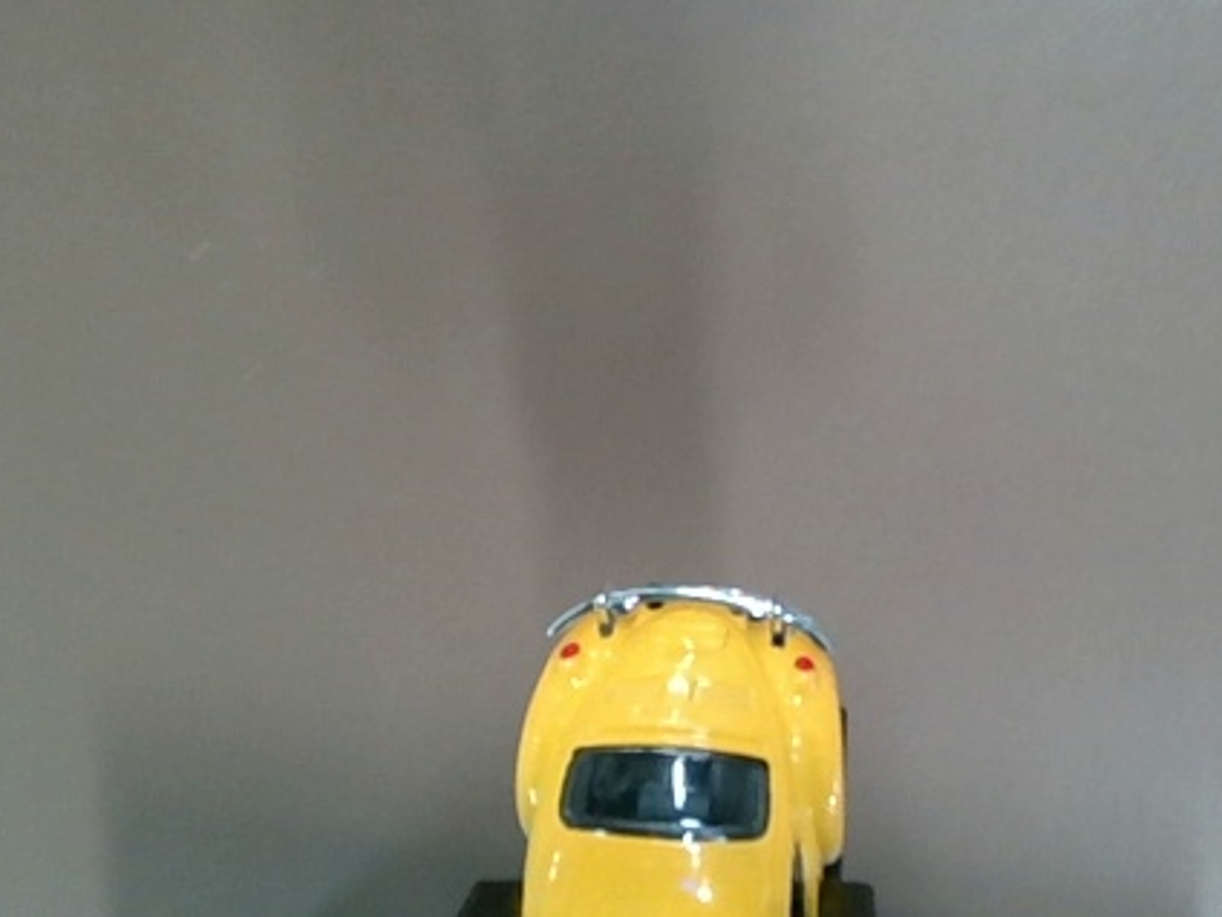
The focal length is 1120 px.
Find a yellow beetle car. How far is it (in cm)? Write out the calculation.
Pixel: (681, 742)
Edge pixels: (523, 906), (817, 912)
Size in the image = √((817 − 523)² + (912 − 906)²) = 294 px
True size ≈ 3.9 cm
Depth = focal length × true size ÷ size in the image = 1120 × 3.9 ÷ 294 = 14.9 cm
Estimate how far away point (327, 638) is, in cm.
32.9
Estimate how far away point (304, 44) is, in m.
0.30
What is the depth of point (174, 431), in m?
0.33
